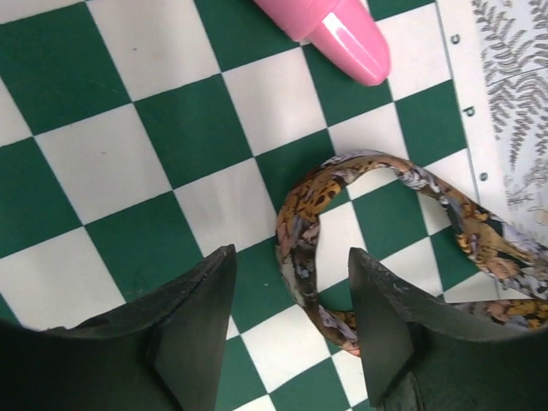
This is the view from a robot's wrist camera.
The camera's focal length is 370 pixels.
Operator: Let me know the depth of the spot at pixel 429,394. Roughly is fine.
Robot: around 5 centimeters
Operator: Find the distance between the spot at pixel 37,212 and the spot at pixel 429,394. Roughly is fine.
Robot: around 15 centimeters
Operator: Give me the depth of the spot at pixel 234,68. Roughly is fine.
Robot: around 15 centimeters
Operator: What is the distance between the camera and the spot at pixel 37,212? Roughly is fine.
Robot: around 14 centimeters
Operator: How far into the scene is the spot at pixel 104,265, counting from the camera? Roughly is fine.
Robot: around 15 centimeters
